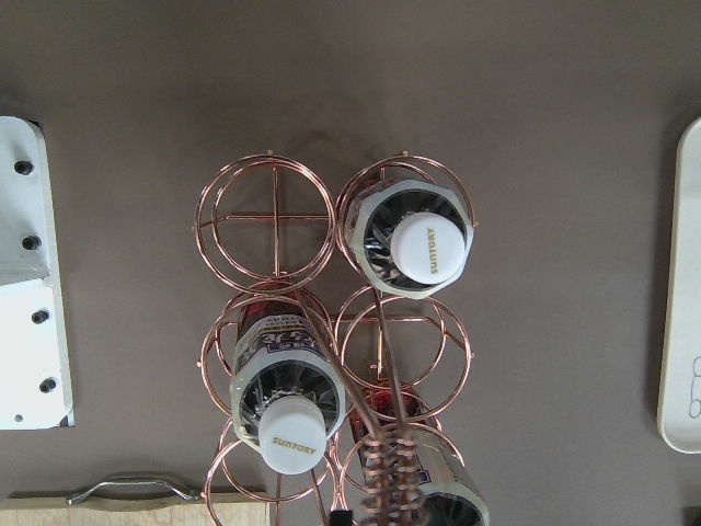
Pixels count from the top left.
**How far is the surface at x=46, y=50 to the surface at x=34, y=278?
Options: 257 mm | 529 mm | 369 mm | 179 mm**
179 mm

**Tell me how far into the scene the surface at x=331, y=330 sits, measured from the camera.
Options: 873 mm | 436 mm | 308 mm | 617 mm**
436 mm

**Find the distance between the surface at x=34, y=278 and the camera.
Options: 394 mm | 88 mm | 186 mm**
394 mm

